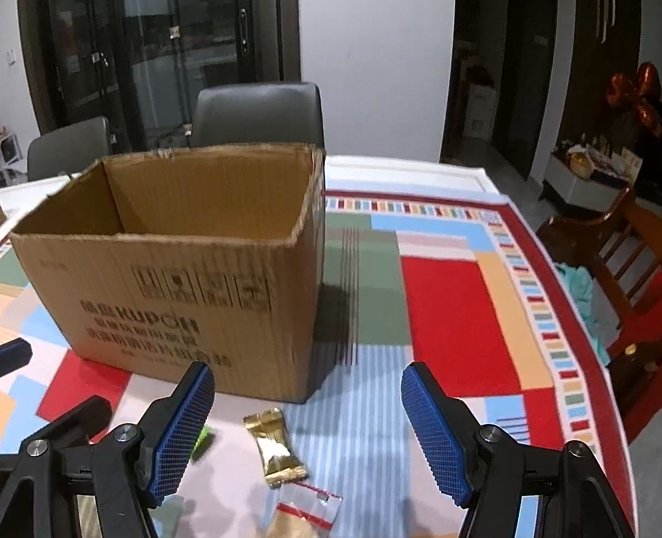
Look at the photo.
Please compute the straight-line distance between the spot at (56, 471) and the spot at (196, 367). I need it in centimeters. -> roughly 6.2 centimetres
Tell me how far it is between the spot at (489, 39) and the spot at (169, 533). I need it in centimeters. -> roughly 395.7 centimetres
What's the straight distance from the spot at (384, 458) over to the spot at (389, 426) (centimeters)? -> roughly 2.7 centimetres
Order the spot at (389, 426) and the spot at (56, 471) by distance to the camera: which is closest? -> the spot at (56, 471)
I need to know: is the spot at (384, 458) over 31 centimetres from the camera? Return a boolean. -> false
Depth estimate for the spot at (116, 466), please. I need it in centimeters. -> roughly 5.9 centimetres
